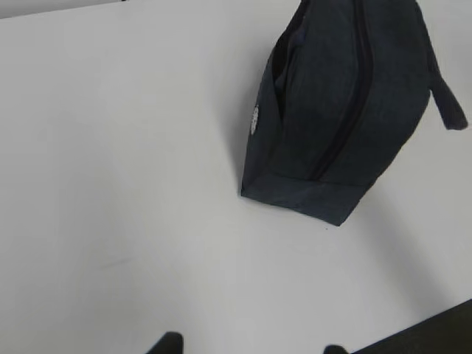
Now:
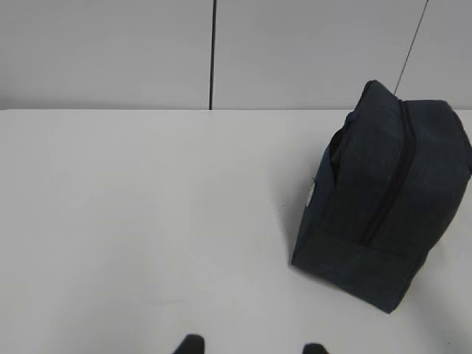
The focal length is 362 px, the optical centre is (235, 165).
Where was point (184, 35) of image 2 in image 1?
out of view
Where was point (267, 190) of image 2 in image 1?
[208, 108]
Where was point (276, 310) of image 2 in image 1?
[231, 245]
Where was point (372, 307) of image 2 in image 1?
[322, 223]
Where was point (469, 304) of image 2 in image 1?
[412, 203]
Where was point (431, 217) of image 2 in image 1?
[383, 150]
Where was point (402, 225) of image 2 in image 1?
[353, 158]
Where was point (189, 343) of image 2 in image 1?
on the gripper
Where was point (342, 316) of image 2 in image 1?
[295, 238]
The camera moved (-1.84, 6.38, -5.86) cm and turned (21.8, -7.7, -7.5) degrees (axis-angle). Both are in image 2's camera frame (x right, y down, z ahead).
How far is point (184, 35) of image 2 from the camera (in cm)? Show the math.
Match in image 1: out of view, so can't triangulate
Depth by eye ≈ 59.5 cm
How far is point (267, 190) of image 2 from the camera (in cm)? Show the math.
Match in image 1: (208, 108)
Lens distortion: small
Without the rotation = (208, 108) rotated by (-21.8, 7.7, 7.5) degrees = (256, 248)
Shift in y = 248 - 190 = 58 px
Pixels from centre = 248 - 165 = 83 px
Depth = (focal length * move down - pixels from centre * move ahead) / shift = (362 * 6.38 - 83 * (-5.86)) / 58 = (2309.56 - (-486.38)) / 58 = 2795.94 / 58 = 48.2 cm
